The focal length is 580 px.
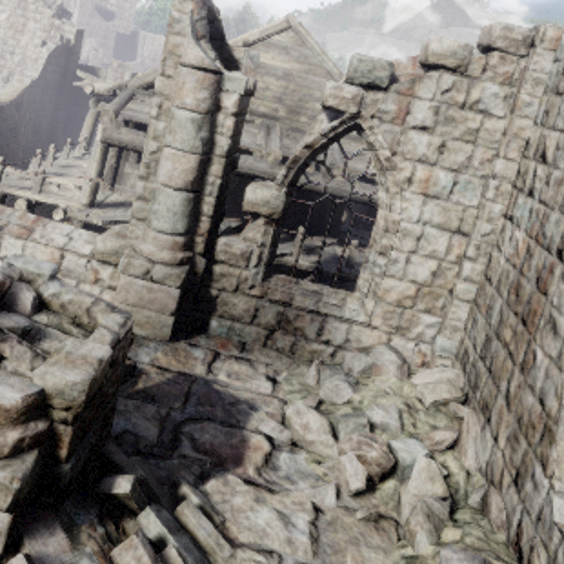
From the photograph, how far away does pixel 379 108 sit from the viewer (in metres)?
8.78

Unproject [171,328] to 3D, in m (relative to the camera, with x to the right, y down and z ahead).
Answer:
(-1.76, 0.69, 9.35)

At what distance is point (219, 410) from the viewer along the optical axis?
26.5 feet

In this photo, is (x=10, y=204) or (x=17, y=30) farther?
(x=17, y=30)

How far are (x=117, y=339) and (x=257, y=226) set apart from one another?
4456mm

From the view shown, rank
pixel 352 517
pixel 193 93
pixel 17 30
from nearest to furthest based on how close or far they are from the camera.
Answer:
1. pixel 352 517
2. pixel 193 93
3. pixel 17 30

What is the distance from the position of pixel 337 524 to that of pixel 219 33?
24.3 feet

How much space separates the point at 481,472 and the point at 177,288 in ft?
16.1

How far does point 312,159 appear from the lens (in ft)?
30.8

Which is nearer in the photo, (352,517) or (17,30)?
(352,517)

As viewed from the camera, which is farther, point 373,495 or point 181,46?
point 181,46

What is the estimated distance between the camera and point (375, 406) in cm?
812

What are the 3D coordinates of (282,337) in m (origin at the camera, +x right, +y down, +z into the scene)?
(0.00, 0.88, 10.10)

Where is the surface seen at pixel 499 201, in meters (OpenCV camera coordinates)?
(3.31, -1.28, 8.96)

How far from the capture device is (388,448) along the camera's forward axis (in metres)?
7.60

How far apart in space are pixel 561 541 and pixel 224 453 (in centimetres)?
358

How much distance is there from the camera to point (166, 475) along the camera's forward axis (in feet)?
21.8

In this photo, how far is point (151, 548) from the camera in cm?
517

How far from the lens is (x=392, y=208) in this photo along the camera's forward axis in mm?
9362

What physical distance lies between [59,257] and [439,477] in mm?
6776

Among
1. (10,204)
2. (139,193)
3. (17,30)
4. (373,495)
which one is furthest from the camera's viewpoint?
(17,30)

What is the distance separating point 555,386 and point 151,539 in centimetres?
429

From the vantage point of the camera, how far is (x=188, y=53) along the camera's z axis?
8164 mm
